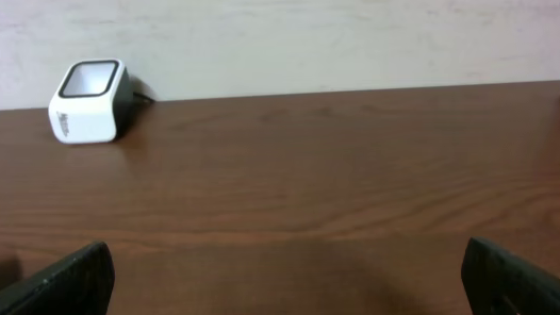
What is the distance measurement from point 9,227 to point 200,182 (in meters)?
0.193

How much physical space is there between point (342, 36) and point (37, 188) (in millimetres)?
465

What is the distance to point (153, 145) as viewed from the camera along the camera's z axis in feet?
1.550

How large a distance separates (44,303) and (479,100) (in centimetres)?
60.5

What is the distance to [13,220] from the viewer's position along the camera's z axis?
35.8 cm

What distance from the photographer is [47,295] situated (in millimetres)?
71

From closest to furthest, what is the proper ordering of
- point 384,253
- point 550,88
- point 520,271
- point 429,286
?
point 520,271 < point 429,286 < point 384,253 < point 550,88

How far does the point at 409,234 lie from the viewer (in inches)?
12.42

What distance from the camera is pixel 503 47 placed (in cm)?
56.2

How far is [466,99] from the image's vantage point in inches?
21.43

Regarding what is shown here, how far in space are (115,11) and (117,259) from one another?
1.253ft

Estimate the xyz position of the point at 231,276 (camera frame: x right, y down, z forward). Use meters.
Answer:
(-0.040, 0.098, 0.288)

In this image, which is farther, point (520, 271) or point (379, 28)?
point (379, 28)

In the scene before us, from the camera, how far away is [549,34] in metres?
0.555

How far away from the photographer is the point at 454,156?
0.414 metres

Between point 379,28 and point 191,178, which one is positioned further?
point 379,28

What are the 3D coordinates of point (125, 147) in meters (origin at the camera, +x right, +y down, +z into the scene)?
(-0.211, -0.014, 0.471)

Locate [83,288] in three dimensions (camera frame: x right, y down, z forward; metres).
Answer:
(-0.046, 0.030, 0.081)

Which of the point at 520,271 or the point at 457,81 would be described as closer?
the point at 520,271

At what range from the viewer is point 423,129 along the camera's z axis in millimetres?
473

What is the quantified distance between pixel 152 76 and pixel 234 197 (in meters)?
0.306

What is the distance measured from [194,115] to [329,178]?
0.259 metres

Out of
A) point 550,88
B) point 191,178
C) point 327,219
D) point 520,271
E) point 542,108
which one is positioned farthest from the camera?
point 550,88
